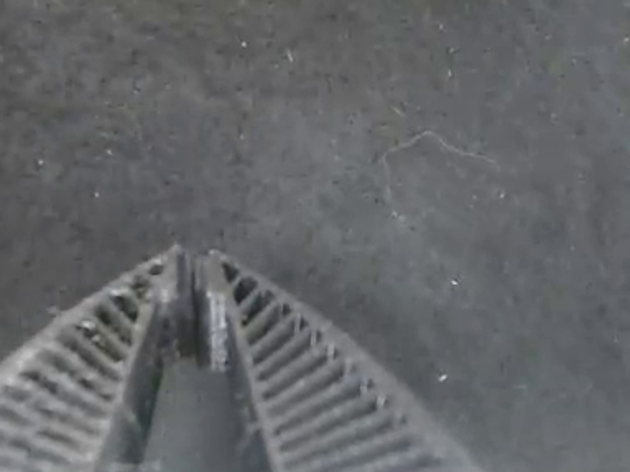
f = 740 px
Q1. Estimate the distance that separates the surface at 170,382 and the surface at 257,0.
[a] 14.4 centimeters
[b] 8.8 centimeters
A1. b

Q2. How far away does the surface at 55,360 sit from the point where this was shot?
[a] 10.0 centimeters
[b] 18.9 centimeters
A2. a

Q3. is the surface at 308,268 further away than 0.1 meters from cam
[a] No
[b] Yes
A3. b

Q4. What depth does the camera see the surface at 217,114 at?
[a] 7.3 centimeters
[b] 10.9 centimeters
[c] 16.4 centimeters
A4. c

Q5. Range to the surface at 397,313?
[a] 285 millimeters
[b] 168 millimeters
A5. b

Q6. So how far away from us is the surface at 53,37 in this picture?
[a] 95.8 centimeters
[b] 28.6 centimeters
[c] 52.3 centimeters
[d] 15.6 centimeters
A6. d

